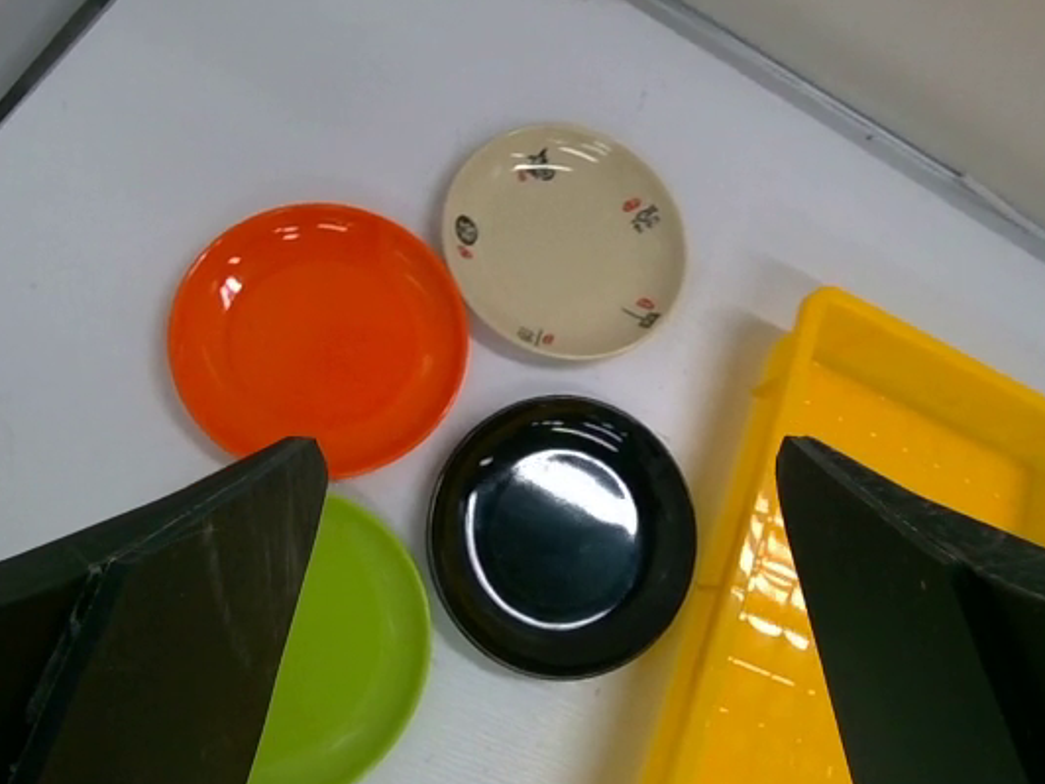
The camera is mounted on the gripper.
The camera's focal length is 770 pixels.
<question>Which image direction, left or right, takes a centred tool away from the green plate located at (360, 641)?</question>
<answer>right</answer>
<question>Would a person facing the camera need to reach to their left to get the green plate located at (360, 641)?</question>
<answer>no</answer>
